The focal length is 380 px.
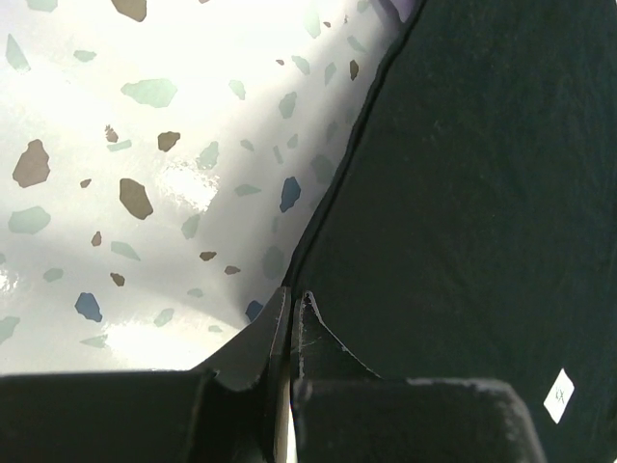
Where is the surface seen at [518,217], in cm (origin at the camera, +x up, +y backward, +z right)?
(1.4, -31.2, 17.0)

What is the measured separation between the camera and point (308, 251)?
0.220 meters

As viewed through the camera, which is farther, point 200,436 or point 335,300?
point 335,300

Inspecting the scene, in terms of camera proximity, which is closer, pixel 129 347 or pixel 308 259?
pixel 129 347

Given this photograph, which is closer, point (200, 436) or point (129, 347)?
point (200, 436)

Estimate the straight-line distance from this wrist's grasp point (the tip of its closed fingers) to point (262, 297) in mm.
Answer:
79

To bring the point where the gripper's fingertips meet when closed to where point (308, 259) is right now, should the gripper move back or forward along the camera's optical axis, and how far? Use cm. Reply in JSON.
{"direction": "forward", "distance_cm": 6.9}

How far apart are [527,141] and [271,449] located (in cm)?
32.2

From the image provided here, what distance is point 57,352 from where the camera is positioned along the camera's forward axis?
0.563 feet

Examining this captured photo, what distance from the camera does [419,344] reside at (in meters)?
0.273

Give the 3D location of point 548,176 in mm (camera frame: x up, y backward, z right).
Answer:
(51, -326, 205)

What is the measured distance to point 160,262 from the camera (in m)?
0.191

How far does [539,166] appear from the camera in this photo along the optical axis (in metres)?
0.318

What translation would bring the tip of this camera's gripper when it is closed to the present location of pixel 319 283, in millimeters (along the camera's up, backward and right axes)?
(-4, -74, 11)

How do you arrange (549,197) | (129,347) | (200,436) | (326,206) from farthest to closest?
(549,197), (326,206), (129,347), (200,436)

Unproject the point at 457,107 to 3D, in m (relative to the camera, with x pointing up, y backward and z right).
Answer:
(0.089, -0.263, 0.101)

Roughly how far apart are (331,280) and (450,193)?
11.3cm

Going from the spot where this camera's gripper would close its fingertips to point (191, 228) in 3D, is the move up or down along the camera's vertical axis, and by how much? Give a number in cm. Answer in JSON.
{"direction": "up", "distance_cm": 2.8}

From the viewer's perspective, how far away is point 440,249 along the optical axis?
0.270 m

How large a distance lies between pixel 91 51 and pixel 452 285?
26.3 centimetres

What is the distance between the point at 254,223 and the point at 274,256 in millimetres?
23

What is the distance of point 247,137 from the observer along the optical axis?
0.208 metres

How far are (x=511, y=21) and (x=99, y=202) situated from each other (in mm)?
306

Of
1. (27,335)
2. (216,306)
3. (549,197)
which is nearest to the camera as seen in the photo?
(27,335)

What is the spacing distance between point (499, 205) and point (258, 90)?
208mm

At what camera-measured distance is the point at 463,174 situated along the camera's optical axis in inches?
10.77

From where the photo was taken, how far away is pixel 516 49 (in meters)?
0.286
